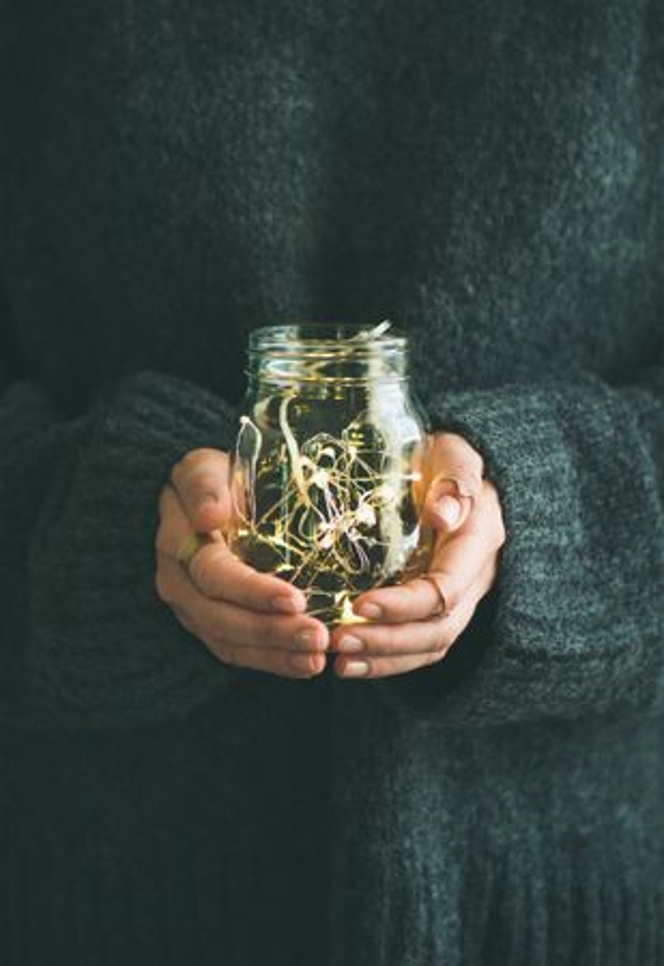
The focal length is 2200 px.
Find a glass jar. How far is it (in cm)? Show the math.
Pixel: (329, 462)
Endpoints: (321, 323), (336, 623)
Span in the image = √((336 − 321)² + (623 − 323)²) = 300 px
True span ≈ 12.6 cm
Depth = focal length × true span ÷ span in the image = 2200 × 12.6 ÷ 300 = 92.4 cm
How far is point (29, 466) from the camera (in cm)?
111.2
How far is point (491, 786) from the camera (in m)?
1.120
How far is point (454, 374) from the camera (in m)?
1.095
